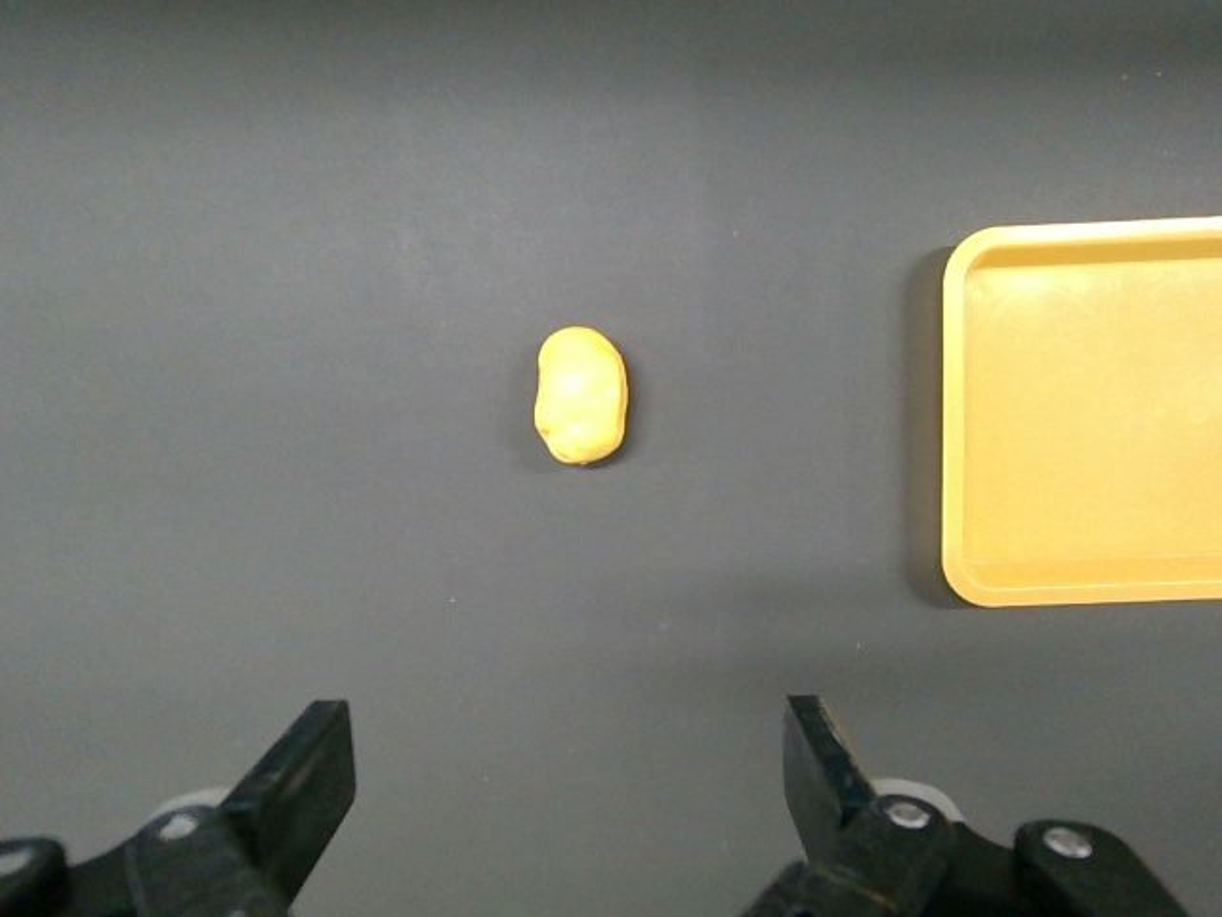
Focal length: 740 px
Query: The camera defines the axes x forward, y left, z up. What's the position of the potato relative to it in centimeters?
Result: [49.9, 2.5, 4.7]
